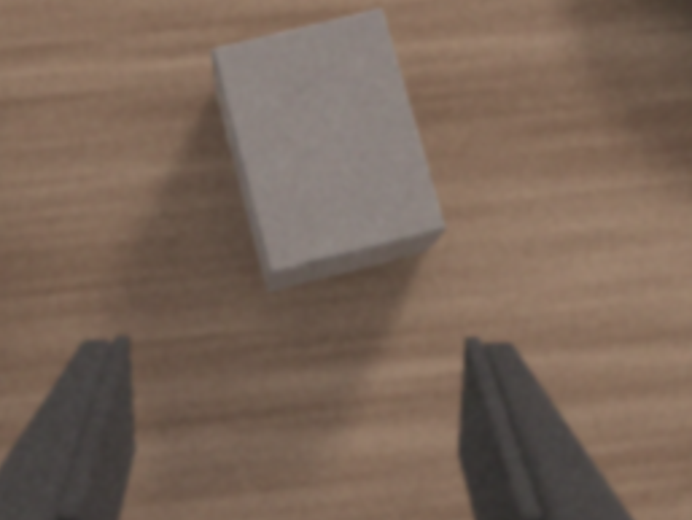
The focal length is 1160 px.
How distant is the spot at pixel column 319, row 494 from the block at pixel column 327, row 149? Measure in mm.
83 millimetres

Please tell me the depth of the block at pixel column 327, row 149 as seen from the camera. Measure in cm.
26.1 centimetres

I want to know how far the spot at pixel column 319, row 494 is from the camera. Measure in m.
0.279 metres

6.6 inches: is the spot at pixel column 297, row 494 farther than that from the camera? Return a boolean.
true

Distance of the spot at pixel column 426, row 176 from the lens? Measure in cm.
26.2 centimetres

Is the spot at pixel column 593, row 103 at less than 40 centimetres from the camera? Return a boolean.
true

